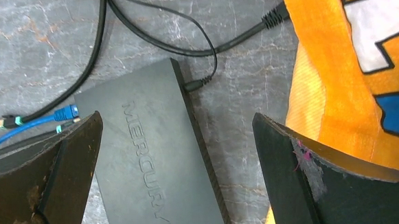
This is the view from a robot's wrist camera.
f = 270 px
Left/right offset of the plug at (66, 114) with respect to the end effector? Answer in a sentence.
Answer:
The TCP must translate sideways to align with the plug at (66, 114), by 0.109m to the left.
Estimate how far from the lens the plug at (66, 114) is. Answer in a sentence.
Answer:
From where the picture was taken, the plug at (66, 114) is about 0.259m away.
